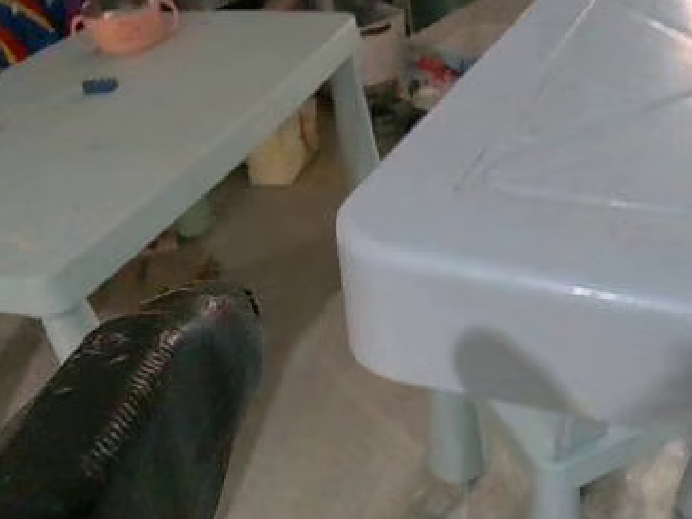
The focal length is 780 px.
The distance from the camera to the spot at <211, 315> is 0.088 m.
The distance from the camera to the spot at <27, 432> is 0.068 m.
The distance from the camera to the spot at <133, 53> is 1.233 m.
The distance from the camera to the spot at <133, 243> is 0.836 m.
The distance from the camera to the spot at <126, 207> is 0.837 m.
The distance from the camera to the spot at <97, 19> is 1.202 m.
